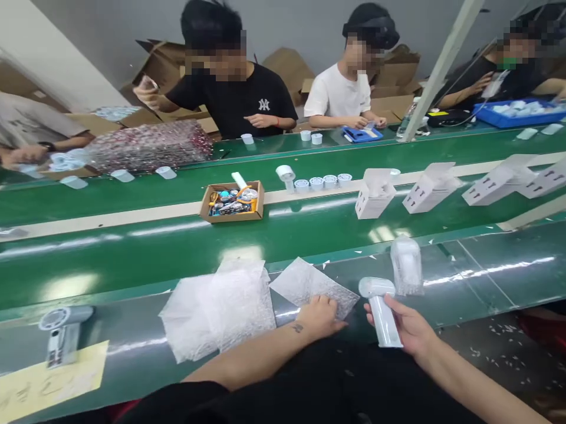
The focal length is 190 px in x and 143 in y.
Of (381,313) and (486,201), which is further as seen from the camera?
(486,201)

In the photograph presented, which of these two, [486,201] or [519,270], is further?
[486,201]

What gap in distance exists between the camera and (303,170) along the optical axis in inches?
49.32

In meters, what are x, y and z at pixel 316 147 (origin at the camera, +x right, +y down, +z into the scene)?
(0.190, -0.469, 1.004)

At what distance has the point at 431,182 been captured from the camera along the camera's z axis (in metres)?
0.482

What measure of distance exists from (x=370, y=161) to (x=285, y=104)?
2.226ft

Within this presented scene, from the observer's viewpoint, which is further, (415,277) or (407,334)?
(415,277)

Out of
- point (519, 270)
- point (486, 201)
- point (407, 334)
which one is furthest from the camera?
point (486, 201)

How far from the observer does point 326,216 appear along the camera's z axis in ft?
2.329

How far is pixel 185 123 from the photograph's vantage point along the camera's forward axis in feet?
3.422

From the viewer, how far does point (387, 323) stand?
0.320m

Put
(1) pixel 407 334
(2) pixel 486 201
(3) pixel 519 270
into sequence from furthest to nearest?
1. (2) pixel 486 201
2. (3) pixel 519 270
3. (1) pixel 407 334

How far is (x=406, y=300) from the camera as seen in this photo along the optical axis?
454mm

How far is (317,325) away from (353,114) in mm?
1419

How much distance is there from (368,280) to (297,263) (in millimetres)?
208

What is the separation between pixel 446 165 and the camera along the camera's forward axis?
17.56 inches

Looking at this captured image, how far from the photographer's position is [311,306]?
42.8cm

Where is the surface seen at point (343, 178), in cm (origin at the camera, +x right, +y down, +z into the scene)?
(25.4, -18.4, 74.0)

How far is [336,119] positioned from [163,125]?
88.7cm

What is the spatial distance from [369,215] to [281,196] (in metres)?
0.364

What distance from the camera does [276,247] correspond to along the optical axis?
0.755 m

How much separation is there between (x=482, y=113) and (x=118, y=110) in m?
3.011

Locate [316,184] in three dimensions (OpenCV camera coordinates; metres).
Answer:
(0.138, -0.148, 0.748)
